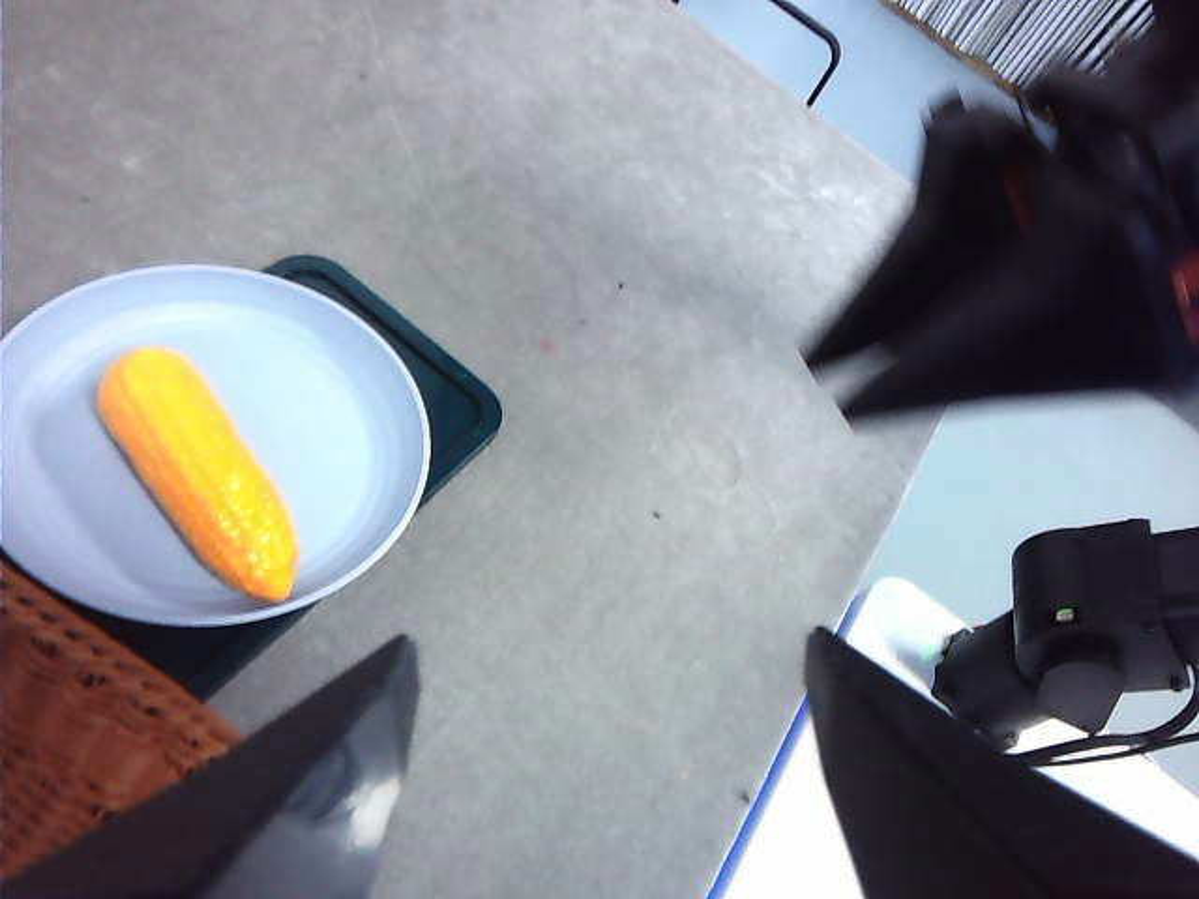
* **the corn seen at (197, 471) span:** 14.4 cm
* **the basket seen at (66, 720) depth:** 31.2 cm
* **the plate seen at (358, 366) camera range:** 48.7 cm
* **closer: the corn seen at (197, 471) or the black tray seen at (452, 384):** the corn
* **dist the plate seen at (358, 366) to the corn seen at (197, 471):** 11.9 cm
